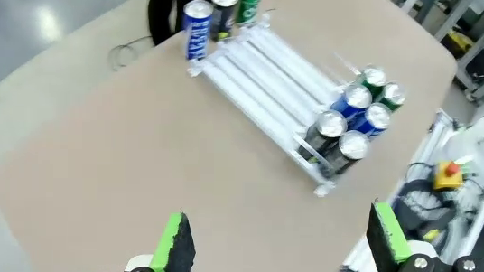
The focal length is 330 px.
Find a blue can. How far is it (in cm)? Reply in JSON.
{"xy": [355, 99], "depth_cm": 55.9}
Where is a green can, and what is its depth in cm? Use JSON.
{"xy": [373, 79], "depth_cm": 59.1}
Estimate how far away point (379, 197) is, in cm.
64.3
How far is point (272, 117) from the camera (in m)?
0.667
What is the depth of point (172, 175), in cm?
57.4
